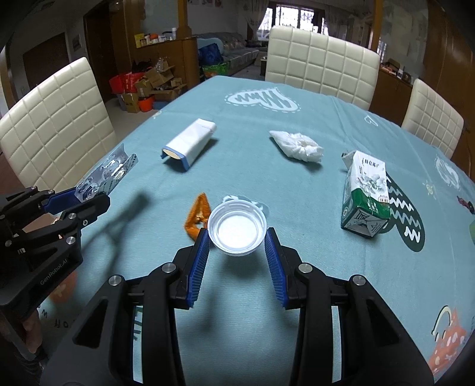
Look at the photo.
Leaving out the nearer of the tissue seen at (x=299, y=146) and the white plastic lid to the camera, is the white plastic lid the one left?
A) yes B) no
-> B)
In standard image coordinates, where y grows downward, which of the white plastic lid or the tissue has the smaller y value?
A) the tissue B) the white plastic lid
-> A)
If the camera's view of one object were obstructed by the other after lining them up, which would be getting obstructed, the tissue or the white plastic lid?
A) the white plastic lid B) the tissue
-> B)
